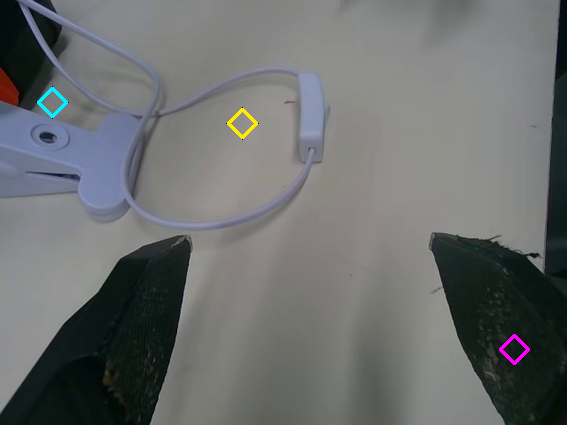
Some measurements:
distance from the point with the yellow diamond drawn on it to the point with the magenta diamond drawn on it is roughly 20.3 cm
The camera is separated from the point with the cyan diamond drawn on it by 25.8 cm.
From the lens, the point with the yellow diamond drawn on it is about 23.5 cm away.
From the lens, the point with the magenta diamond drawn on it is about 6.8 cm away.
